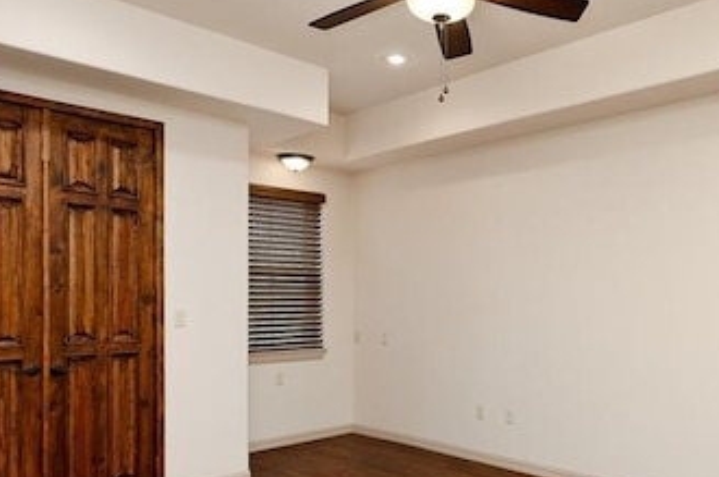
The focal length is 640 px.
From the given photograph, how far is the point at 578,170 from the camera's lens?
180 inches

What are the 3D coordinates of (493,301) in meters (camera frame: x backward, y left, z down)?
(-5.12, -1.11, 0.52)

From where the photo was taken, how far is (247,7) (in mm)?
4027

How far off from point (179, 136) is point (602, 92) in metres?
2.80

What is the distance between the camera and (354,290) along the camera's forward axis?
6547 millimetres

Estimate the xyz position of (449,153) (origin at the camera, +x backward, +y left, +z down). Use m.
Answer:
(-5.64, -0.81, -0.73)

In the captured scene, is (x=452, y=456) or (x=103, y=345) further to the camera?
(x=452, y=456)

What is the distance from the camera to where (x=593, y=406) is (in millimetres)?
4296

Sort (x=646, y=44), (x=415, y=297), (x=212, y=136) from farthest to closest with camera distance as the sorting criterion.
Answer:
(x=415, y=297), (x=212, y=136), (x=646, y=44)

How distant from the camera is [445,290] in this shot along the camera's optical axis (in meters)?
5.56

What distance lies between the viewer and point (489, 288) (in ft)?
17.0

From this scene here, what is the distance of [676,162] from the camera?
397 cm

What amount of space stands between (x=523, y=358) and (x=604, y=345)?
735 millimetres

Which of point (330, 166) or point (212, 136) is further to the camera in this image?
point (330, 166)

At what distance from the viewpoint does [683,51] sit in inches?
141

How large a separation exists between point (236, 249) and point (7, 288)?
1411 mm

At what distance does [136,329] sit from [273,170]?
86.0 inches

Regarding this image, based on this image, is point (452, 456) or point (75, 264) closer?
point (75, 264)

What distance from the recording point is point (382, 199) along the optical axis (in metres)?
6.31

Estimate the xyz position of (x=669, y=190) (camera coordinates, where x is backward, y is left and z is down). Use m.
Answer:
(-3.99, -2.04, -0.32)

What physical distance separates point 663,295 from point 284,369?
11.3 ft

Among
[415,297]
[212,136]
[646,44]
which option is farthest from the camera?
[415,297]

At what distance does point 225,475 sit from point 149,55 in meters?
2.78
